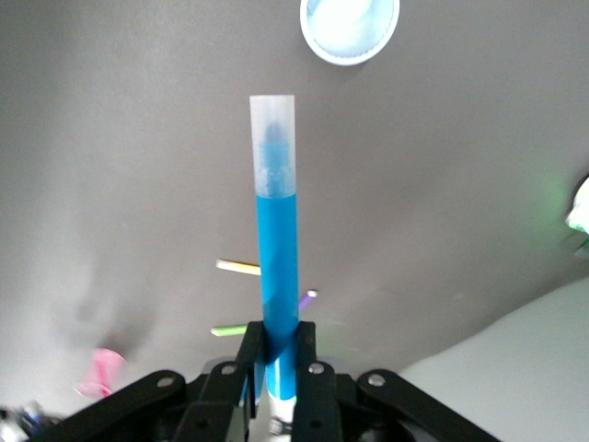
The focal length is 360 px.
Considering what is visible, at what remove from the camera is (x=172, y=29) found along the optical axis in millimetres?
414

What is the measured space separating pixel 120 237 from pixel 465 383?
89.2 centimetres

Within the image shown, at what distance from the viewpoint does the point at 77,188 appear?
0.576 m

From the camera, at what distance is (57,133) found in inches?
19.92

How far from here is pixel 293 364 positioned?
0.169 m

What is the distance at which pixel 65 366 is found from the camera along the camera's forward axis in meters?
1.046

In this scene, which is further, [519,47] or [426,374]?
[426,374]

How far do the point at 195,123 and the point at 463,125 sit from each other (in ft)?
1.251

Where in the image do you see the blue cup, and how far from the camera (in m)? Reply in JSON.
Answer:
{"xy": [350, 28], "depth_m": 0.374}

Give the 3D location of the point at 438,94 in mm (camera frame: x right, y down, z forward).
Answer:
(190, -172, 474)

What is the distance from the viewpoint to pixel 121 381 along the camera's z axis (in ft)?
3.696

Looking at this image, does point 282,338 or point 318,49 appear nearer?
point 282,338

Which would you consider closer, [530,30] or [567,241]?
[530,30]

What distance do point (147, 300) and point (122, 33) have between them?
0.577m

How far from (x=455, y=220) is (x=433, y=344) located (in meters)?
0.484

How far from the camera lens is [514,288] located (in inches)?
31.23

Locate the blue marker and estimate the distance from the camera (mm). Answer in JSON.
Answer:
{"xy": [279, 238], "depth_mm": 148}

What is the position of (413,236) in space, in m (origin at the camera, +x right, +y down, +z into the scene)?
(0.219, 0.026, 0.666)

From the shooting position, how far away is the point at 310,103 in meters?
0.482
